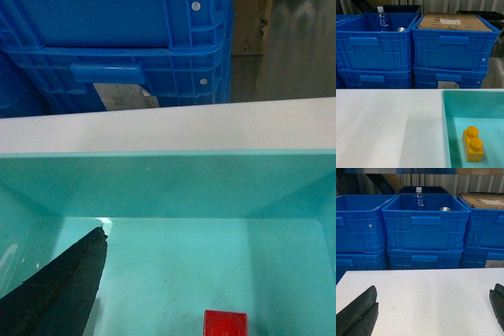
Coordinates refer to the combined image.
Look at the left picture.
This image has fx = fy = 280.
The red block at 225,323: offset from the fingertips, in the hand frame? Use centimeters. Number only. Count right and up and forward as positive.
[1.0, -10.2, 3.2]
